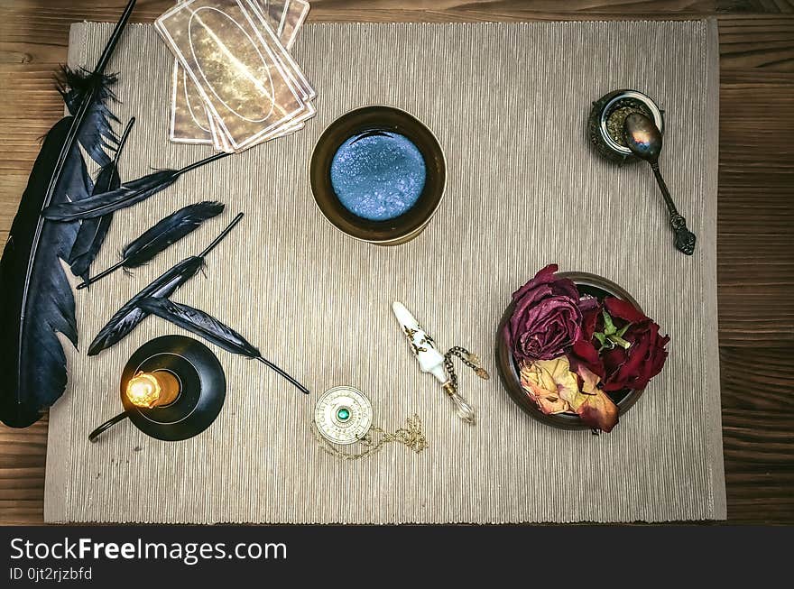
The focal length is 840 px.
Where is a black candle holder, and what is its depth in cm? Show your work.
Location: (191, 390)
Edges: (90, 440), (213, 354)
Size in pixels = √((213 - 90)² + (440 - 354)²) = 150 px
Actual size ≈ 10.4 cm
Depth = focal length × actual size / size in pixels = 840 × 10.4 / 150 = 58.2 cm
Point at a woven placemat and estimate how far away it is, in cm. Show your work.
Location: (435, 275)
Edges: (50, 421), (711, 183)
Size in pixels = √((711 - 50)² + (421 - 183)²) = 703 px
Actual size ≈ 49.6 cm
Depth = focal length × actual size / size in pixels = 840 × 49.6 / 703 = 59.3 cm
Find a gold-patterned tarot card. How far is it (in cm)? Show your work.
Location: (187, 111)
Edges: (175, 59), (194, 142)
Size in pixels = √((194 - 175)² + (142 - 59)²) = 85 px
Actual size ≈ 6.1 cm
Depth = focal length × actual size / size in pixels = 840 × 6.1 / 85 = 60.3 cm
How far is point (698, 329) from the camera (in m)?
0.59
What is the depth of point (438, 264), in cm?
59.1
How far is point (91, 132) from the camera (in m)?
0.60
